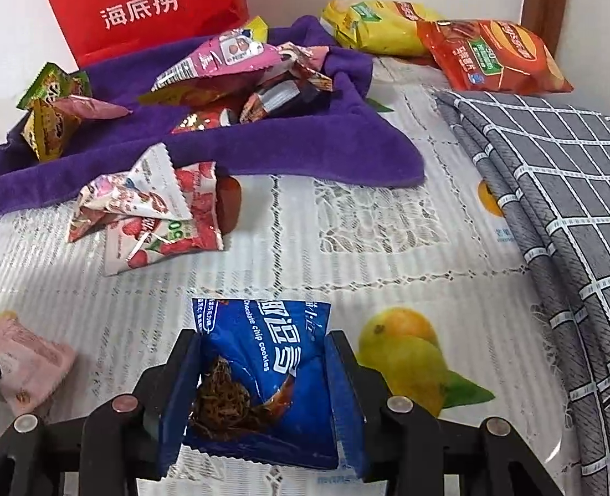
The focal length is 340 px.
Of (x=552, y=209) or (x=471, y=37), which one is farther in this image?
(x=471, y=37)

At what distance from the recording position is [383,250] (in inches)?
7.49

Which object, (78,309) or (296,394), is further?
(78,309)

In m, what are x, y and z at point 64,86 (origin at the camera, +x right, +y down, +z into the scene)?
(-0.238, -0.168, 0.254)

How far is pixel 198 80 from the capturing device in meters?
0.210

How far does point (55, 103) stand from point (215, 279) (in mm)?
225

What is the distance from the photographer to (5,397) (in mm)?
113

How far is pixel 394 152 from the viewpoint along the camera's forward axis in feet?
0.698

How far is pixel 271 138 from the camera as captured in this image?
0.204 meters

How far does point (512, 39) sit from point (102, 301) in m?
0.465

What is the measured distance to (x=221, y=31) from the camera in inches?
12.77

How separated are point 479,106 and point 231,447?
273 mm

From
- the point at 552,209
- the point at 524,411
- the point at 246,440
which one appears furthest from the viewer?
the point at 552,209

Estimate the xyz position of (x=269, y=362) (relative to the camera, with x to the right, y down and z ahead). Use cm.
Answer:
(-1.1, 3.8, 10.9)

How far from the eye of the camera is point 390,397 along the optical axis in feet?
0.264

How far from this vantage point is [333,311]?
16.8cm

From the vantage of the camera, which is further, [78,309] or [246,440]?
[78,309]

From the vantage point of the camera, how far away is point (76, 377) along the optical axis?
141 mm

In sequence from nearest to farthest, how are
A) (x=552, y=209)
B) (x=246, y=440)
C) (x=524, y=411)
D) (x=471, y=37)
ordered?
(x=246, y=440), (x=524, y=411), (x=552, y=209), (x=471, y=37)

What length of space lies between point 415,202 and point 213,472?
0.621 ft

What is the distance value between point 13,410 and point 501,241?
0.296m

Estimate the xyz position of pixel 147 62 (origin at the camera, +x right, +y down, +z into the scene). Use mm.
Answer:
(-175, -216, 320)

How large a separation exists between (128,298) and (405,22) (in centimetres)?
40.3
